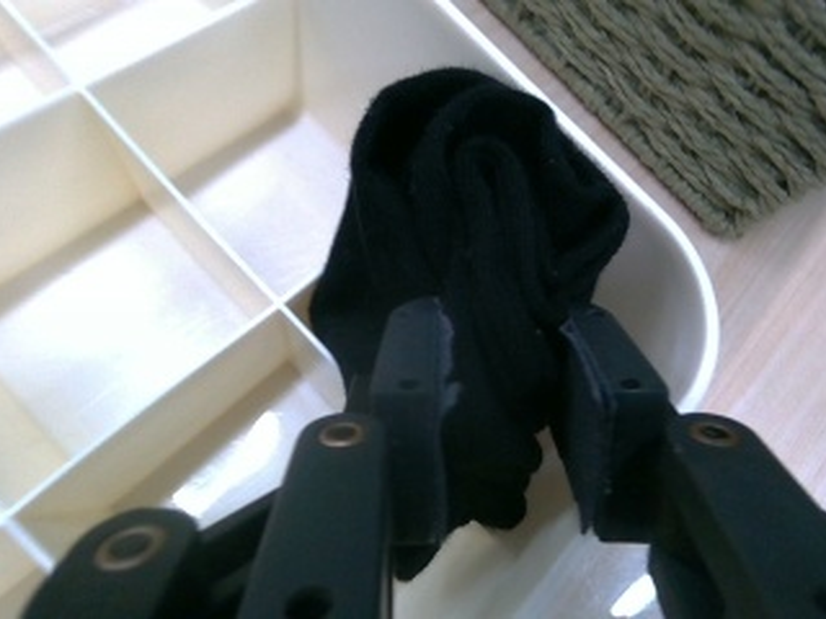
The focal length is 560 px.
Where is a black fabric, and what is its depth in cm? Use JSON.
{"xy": [483, 225], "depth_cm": 8.5}
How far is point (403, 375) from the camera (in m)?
0.075
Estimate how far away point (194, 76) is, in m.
0.137
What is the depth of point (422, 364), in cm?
7.7
